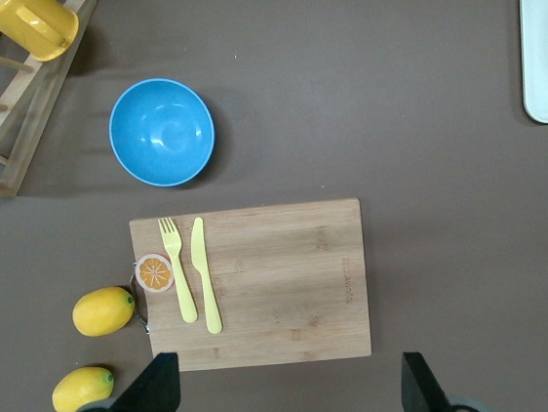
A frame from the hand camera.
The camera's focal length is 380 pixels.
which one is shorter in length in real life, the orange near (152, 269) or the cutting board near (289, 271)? the orange
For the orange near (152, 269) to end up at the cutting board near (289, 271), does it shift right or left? right
